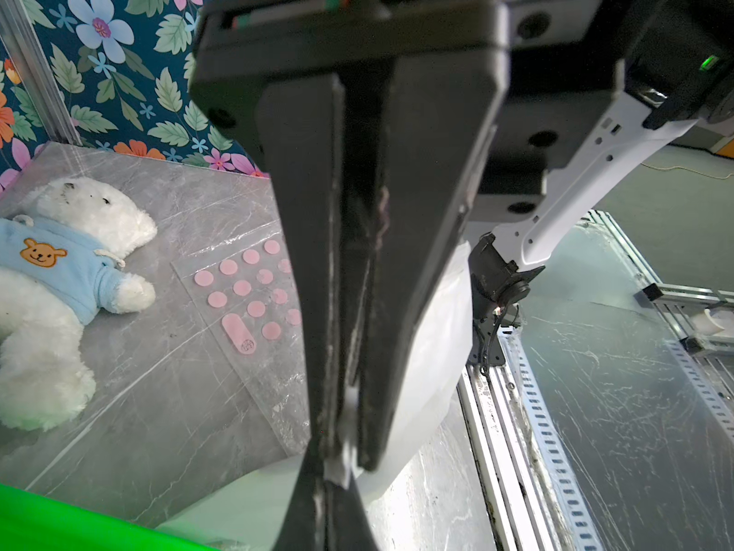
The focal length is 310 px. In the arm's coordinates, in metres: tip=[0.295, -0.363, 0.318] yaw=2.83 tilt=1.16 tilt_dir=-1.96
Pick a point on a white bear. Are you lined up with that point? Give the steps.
White bear: at (39, 278)
Where the gripper would land, going straight down: (282, 519)
Offset right in the image ~ -0.284 m
Offset up in the image ~ 0.190 m
Image right, in the arm's axes = (cos(yaw), sin(yaw)) = (cos(2.83), sin(2.83)) = (-0.952, 0.307)
Image up, in the arm's axes = (-sin(yaw), cos(yaw)) = (-0.307, -0.952)
Move = offset right * image right + offset up * image up = -0.284 * (-0.952, 0.307) + 0.190 * (-0.307, -0.952) = (0.212, -0.268) m
Goal = tip + move = (0.295, -0.363) + (0.212, -0.268) = (0.507, -0.631) m
Distance to move = sqrt(0.212**2 + (-0.268)**2) = 0.342 m
Lined up (within 0.02 m)? 0.342 >= 0.02, so no
